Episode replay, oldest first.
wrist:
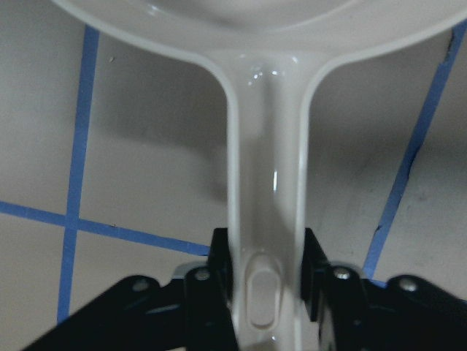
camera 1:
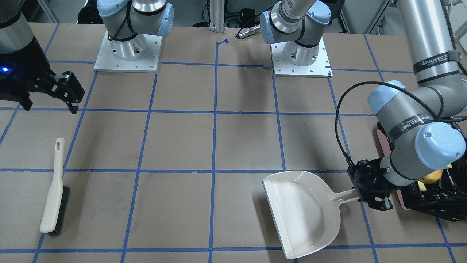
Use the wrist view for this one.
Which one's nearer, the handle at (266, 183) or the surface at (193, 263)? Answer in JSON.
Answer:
{"estimate": "surface at (193, 263)"}
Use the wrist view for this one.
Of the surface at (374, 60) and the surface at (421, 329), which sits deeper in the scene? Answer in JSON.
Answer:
{"estimate": "surface at (374, 60)"}
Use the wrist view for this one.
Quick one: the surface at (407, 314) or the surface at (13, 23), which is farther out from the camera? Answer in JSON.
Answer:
{"estimate": "surface at (13, 23)"}
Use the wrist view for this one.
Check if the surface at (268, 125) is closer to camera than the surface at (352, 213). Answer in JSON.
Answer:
{"estimate": true}
